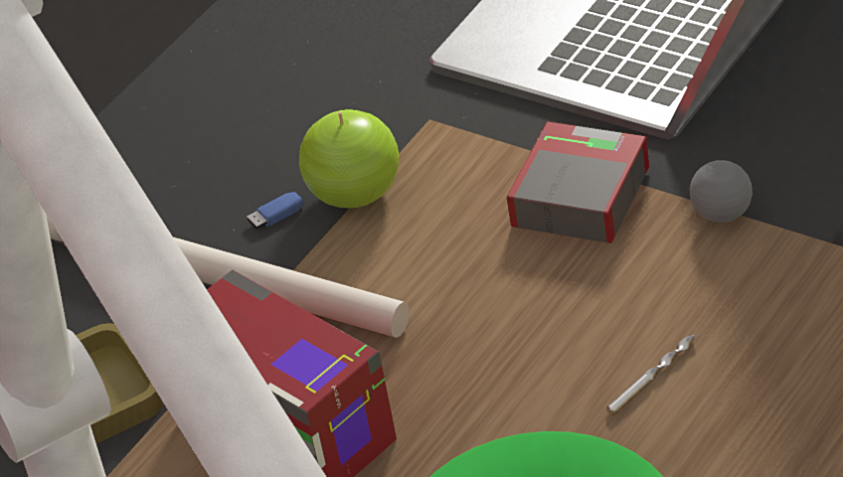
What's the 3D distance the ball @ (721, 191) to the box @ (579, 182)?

Around 0.10 m

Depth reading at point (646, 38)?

Around 2.06 m

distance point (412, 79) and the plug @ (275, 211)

Around 0.18 m

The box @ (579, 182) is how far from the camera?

Around 1.92 m

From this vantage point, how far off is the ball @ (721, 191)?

Around 1.88 m

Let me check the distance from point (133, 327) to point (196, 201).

Around 0.79 m

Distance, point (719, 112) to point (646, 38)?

Around 0.09 m

